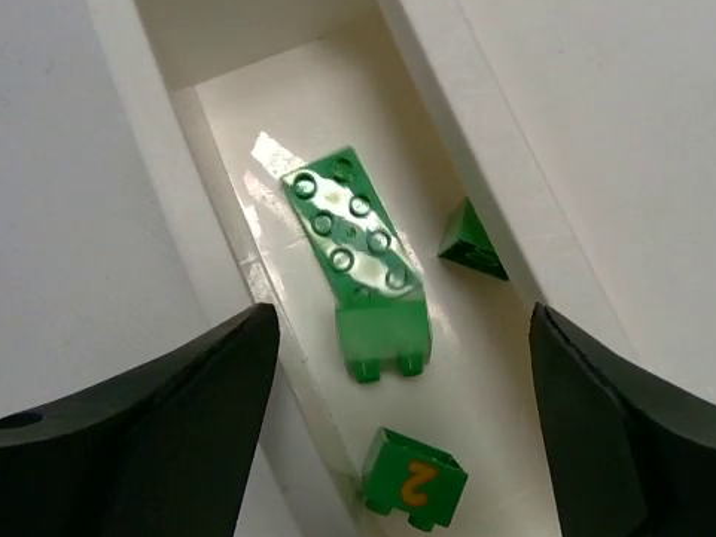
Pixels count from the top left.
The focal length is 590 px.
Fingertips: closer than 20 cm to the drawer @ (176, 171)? yes
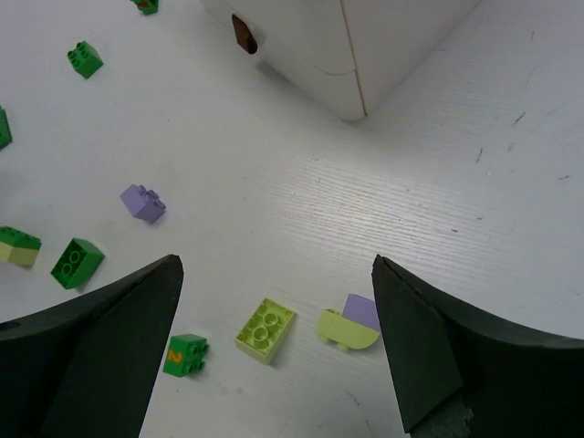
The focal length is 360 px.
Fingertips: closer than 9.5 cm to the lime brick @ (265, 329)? no
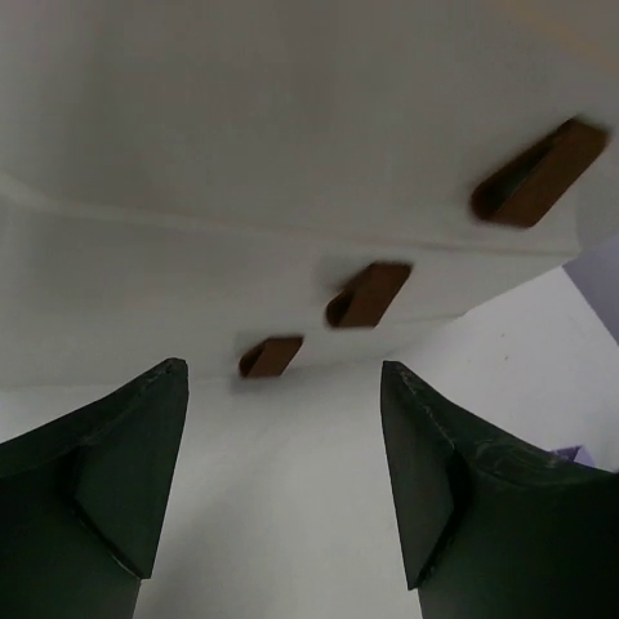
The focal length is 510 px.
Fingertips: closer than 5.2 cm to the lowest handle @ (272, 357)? no
